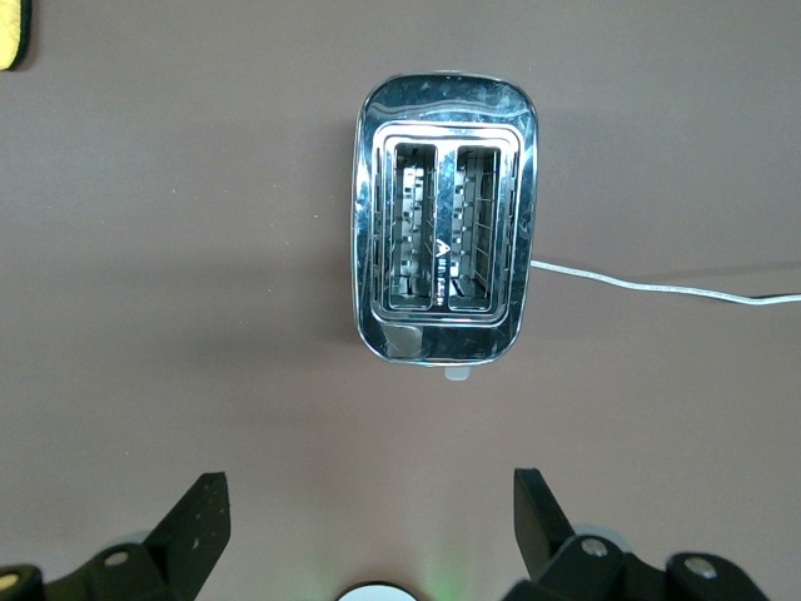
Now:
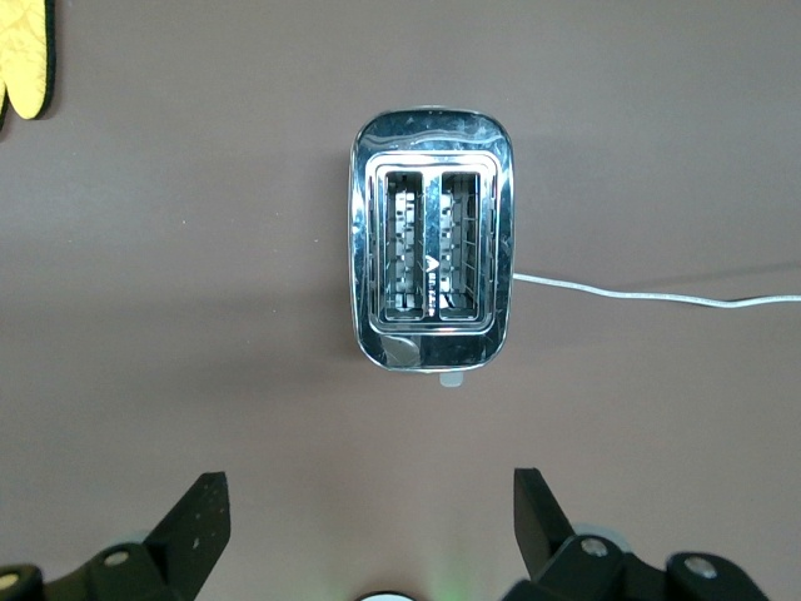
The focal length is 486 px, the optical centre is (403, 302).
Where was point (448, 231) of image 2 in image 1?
[460, 211]
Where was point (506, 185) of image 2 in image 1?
[528, 164]
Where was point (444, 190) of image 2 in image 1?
[459, 167]
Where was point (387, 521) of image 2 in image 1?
[382, 512]
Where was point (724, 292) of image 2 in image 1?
[750, 288]
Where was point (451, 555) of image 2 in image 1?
[446, 549]
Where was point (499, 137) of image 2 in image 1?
[525, 109]
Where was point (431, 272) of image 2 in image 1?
[441, 257]
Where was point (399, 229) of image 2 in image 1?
[407, 208]
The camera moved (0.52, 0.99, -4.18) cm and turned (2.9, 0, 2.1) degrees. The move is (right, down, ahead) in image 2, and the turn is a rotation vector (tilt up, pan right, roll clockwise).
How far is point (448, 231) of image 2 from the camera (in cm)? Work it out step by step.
Same point in image 1: (460, 211)
Lens distortion: small
Corrected for the turn = (460, 211) rotated by (-2.9, 0, -2.1) degrees = (457, 234)
Shift in x = 457 − 448 = 9 px, too small to triangulate
Depth by eye ≈ 53.0 cm
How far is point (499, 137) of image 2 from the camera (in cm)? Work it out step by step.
Same point in image 1: (525, 109)
Lens distortion: small
Corrected for the turn = (525, 109) rotated by (-2.9, 0, -2.1) degrees = (516, 133)
Shift in x = 516 − 499 = 17 px
Pixels from centre = 516 − 403 = 113 px
Depth = (focal length × move right − pixels from centre × move ahead) / shift = (486 × 0.52 − 113 × (-4.18)) / 17 = (252.72 − (-472.34)) / 17 = 725.06 / 17 = 42.7 cm
